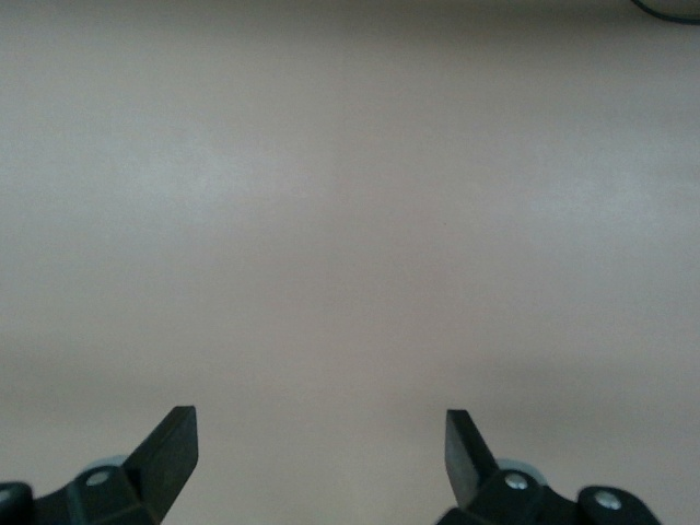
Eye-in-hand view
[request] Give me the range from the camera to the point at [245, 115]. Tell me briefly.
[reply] Estimated at 23.7 inches.
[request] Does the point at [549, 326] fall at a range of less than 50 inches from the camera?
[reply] Yep.
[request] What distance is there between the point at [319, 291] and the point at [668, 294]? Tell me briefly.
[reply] Close to 19.6 inches.
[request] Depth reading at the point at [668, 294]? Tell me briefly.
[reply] Estimated at 23.4 inches.
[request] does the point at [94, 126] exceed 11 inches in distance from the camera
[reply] Yep.
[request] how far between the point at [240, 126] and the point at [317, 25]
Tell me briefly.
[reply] Just about 7.0 inches.
